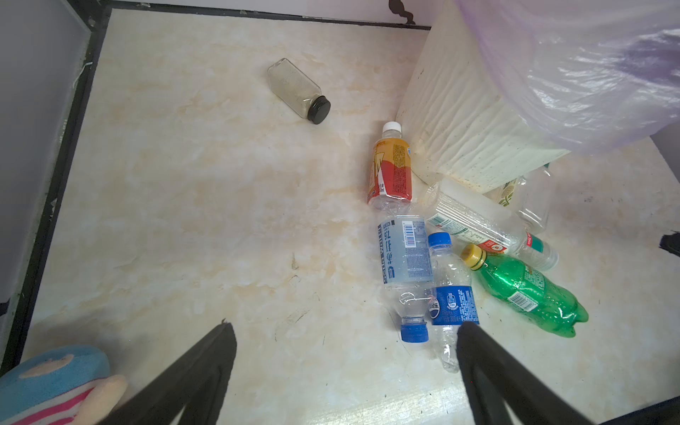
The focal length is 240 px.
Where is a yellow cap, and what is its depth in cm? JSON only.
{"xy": [473, 255], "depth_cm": 31.9}
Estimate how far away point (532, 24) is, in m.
0.169
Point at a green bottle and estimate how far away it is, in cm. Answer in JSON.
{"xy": [511, 281], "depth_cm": 30.7}
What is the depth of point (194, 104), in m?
0.377
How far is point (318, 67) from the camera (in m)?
0.443
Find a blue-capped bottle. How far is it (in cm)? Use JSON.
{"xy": [452, 309], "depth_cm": 28.1}
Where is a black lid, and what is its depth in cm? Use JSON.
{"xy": [319, 108], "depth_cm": 37.2}
